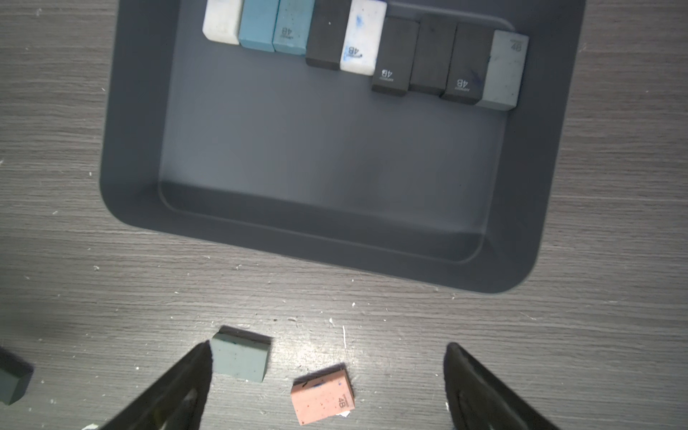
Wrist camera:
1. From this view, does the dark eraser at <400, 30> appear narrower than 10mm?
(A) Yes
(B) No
B
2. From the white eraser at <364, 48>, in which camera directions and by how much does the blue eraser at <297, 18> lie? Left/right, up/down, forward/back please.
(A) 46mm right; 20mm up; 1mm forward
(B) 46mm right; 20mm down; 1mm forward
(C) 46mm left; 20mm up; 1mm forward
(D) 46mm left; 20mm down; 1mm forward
C
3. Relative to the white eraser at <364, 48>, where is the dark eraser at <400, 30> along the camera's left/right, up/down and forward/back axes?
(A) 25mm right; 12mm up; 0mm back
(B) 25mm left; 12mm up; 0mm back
A
